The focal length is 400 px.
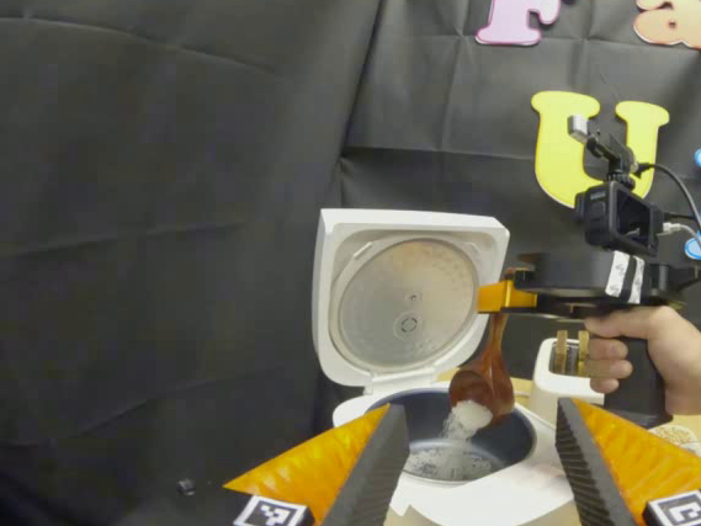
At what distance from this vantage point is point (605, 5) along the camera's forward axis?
699mm

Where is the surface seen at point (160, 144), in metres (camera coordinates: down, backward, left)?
(-0.250, -0.701, 0.403)

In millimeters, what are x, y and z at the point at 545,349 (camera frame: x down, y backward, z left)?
(193, -659, -356)

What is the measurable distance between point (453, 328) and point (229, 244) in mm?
561

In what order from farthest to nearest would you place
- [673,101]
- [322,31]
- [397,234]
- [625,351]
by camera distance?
1. [322,31]
2. [673,101]
3. [397,234]
4. [625,351]

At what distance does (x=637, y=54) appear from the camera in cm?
68.6

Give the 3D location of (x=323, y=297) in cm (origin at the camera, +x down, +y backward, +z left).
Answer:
(4.3, -43.3, 3.1)

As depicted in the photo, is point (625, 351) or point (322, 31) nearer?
point (625, 351)

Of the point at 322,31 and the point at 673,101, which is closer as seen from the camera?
the point at 673,101

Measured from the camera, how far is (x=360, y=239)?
418mm

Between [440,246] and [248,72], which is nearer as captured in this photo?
[440,246]

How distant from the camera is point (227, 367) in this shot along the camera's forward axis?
914mm

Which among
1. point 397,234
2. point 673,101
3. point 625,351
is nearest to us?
point 625,351

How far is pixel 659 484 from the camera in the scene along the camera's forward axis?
62 millimetres

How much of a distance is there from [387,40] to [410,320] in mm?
986

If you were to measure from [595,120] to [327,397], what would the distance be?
1206 mm

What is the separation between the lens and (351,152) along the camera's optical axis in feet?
3.61

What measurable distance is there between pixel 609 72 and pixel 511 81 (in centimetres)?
27.2

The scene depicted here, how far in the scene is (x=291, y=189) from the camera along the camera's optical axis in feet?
3.23

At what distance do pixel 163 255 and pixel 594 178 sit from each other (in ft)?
3.33

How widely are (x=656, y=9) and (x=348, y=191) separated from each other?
3.601ft

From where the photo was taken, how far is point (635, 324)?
0.21 metres

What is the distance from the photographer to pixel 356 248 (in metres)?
0.42
